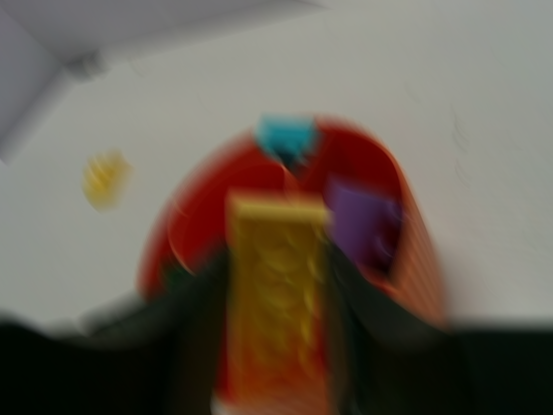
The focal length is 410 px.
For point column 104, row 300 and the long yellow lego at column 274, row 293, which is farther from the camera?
point column 104, row 300
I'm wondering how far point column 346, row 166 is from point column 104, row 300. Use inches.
11.0 in
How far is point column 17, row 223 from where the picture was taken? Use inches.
22.6 in
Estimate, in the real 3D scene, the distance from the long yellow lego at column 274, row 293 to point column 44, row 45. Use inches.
37.4 in
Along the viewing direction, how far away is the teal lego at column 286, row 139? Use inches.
8.7 in
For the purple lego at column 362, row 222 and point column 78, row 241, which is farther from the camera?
point column 78, row 241
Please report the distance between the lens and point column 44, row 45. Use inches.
34.2 in
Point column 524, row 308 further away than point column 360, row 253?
yes
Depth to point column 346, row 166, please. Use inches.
8.8 in
